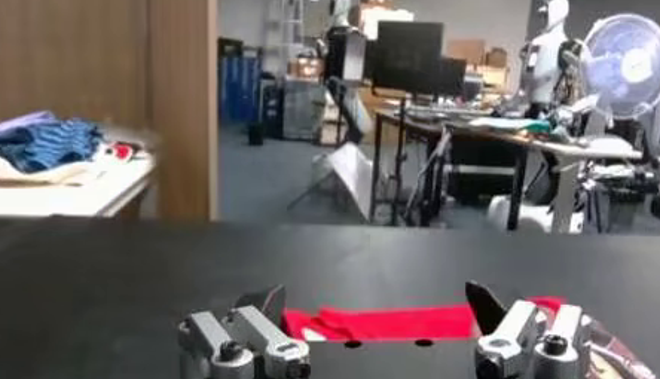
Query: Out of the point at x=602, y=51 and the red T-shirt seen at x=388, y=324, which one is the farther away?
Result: I'd go with the point at x=602, y=51.
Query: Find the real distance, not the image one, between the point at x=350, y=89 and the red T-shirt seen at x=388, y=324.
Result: That's roughly 350.3 cm.
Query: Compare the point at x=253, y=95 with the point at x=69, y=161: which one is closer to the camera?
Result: The closer one is the point at x=69, y=161.
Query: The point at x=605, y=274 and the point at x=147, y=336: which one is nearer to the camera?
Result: The point at x=147, y=336, it seems.
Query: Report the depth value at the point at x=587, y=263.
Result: I'd estimate 59.4 cm.
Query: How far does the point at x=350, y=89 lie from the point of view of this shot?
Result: 377.6 cm, roughly.
